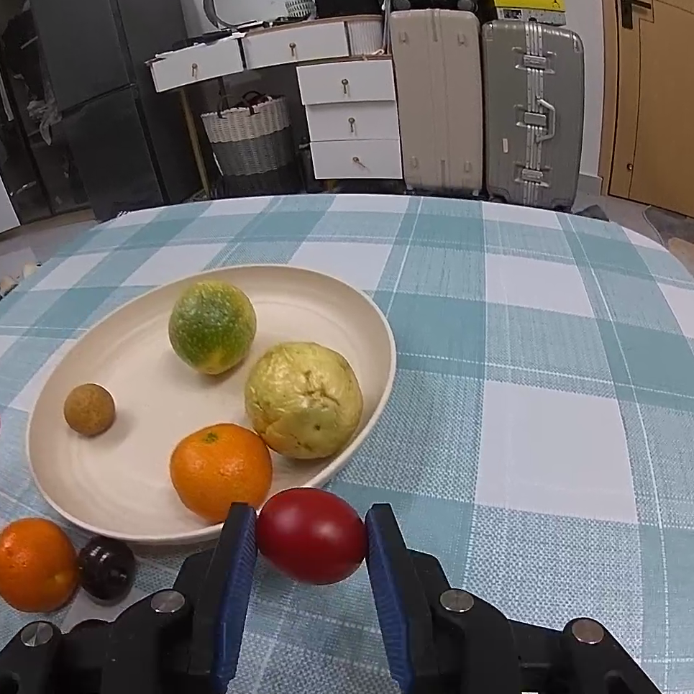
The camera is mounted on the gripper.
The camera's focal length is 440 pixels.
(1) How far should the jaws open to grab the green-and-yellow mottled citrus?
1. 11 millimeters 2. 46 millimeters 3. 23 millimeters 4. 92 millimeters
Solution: 2. 46 millimeters
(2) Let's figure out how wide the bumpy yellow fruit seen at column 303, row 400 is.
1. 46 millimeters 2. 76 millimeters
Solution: 1. 46 millimeters
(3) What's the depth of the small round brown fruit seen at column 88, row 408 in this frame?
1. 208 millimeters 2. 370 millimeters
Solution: 1. 208 millimeters
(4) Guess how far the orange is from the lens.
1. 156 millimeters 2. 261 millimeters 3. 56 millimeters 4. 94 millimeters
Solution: 1. 156 millimeters
